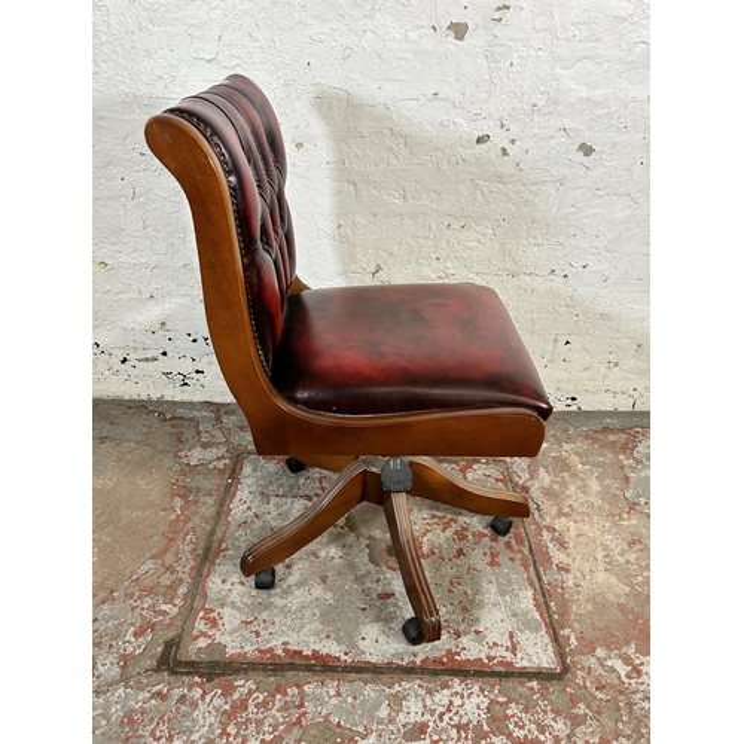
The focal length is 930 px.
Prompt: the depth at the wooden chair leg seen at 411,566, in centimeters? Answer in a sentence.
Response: From the lens, the wooden chair leg seen at 411,566 is about 177.8 centimeters away.

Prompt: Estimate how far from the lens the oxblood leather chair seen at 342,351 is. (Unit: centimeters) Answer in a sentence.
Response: Relative to the camera, the oxblood leather chair seen at 342,351 sits at a depth of 159.4 centimeters.

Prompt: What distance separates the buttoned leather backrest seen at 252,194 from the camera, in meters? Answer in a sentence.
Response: Along the camera's viewing axis, the buttoned leather backrest seen at 252,194 is 1.435 meters out.

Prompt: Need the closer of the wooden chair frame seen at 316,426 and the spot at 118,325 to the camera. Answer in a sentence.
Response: Looking at the wooden chair frame seen at 316,426 and the spot at 118,325, the camera sits closer to the wooden chair frame seen at 316,426.

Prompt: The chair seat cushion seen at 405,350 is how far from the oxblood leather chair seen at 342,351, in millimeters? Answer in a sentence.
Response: The 3D distance between the oxblood leather chair seen at 342,351 and the chair seat cushion seen at 405,350 comes to 107 millimeters.

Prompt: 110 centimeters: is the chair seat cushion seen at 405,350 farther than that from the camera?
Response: yep

